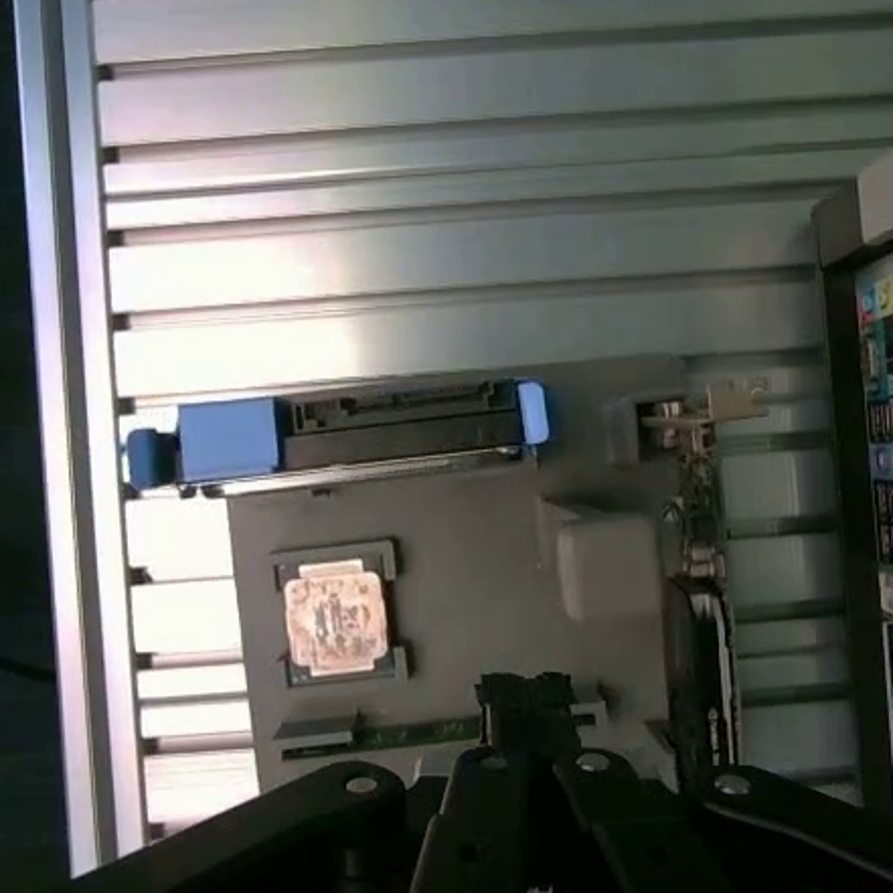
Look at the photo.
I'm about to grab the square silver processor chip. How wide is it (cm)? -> 4.4
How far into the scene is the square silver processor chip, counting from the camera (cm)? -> 34.9
